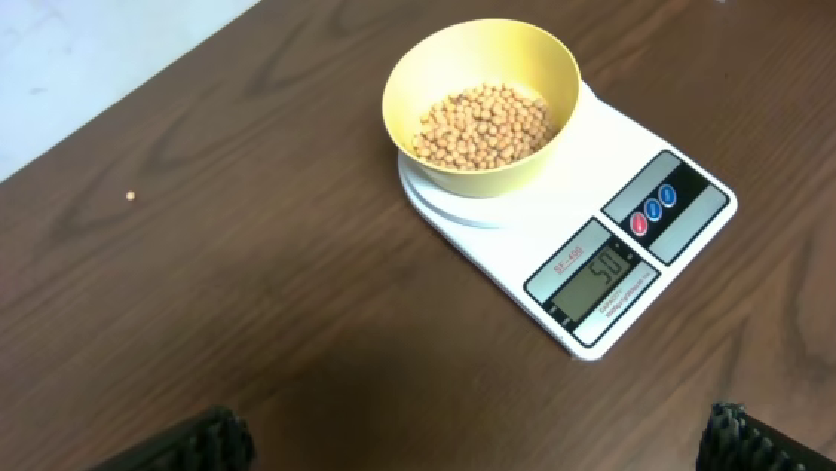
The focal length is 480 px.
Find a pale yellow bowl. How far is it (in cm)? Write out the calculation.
Pixel: (493, 49)
Endpoints: (404, 56), (555, 145)
Size in the image = √((555 - 404)² + (145 - 56)²) = 175 px
Actual size ≈ 11.1 cm
Depth = focal length × actual size / size in the image = 480 × 11.1 / 175 = 30.4 cm
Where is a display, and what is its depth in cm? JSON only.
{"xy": [605, 269], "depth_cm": 29.6}
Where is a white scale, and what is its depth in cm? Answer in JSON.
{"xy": [582, 242], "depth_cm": 30.3}
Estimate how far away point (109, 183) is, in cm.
40.1
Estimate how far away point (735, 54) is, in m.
0.385
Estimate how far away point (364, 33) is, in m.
0.448
